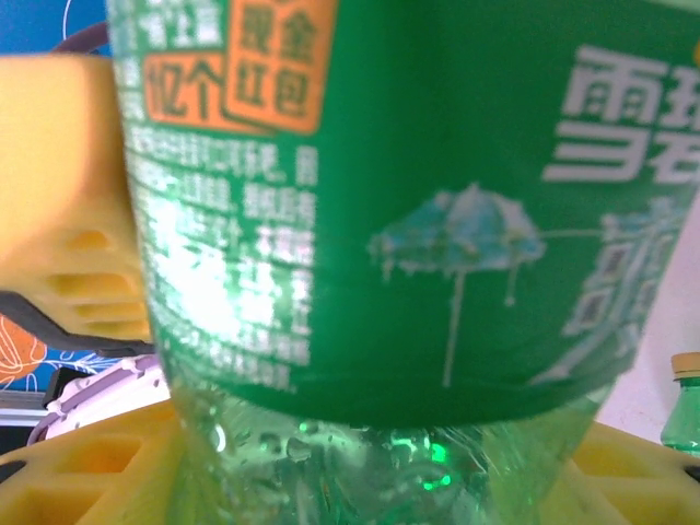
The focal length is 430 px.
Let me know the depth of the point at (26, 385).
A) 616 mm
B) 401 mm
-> A
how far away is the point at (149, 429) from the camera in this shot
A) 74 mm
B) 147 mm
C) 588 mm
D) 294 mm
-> A
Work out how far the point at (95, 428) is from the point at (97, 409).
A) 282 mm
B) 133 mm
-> A
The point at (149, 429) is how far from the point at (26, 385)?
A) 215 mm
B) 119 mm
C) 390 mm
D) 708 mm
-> D
